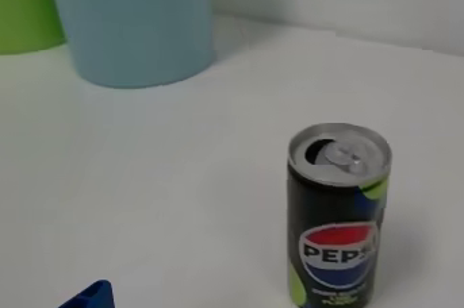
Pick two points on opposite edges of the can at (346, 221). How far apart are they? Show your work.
Physical size: about 4.8 cm
Edges: (288, 221), (382, 221)
Size in pixels = 382 - 288 = 94 px
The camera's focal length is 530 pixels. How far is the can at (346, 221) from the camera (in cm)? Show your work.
Depth = focal length * physical size / size in pixels = 530 * 4.8 / 94 = 27.1 cm
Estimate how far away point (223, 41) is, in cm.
62.5
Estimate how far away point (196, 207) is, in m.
0.38
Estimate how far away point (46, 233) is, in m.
0.35
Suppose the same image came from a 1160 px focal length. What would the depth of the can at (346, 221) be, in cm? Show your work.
Depth = focal length * physical size / size in pixels = 1160 * 4.8 / 94 = 59.2 cm
